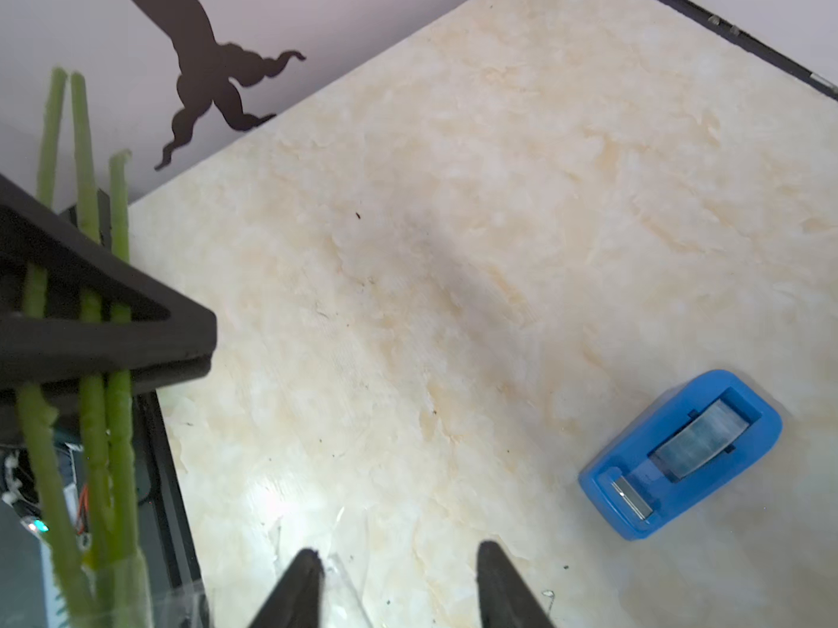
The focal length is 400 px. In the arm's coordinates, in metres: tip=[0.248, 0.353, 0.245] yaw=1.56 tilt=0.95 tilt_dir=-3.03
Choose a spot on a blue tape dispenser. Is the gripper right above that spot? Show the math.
Blue tape dispenser: pixel (681, 452)
Spot straight below the gripper: (454, 565)
Error right in the picture ~ 0.148 m
Error up in the picture ~ 0.060 m
Picture right, in the arm's axes = (cos(yaw), sin(yaw)) = (cos(1.56), sin(1.56)) = (0.011, 1.000)
Picture up, in the arm's axes = (-sin(yaw), cos(yaw)) = (-1.000, 0.011)
Move = error right * picture right + error up * picture up = 0.148 * (0.011, 1.000) + 0.060 * (-1.000, 0.011) = (-0.058, 0.149) m
Target = tip + move = (0.248, 0.353) + (-0.058, 0.149) = (0.190, 0.502) m
Distance to move = sqrt((-0.058)**2 + 0.149**2) = 0.160 m
Lined up (within 0.02 m)? 0.160 >= 0.02, so no
